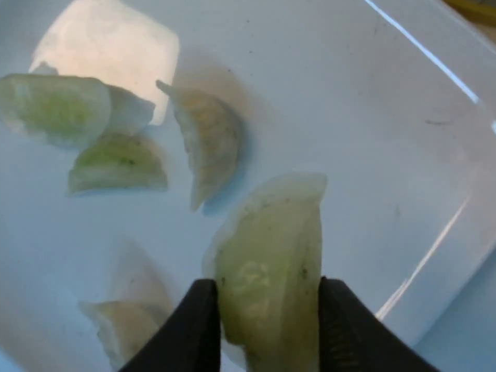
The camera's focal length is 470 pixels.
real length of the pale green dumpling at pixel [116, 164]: 4.2 cm
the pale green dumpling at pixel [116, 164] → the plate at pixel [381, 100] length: 12.5 cm
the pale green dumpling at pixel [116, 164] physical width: 2.6 cm
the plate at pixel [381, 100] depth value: 20.9 cm
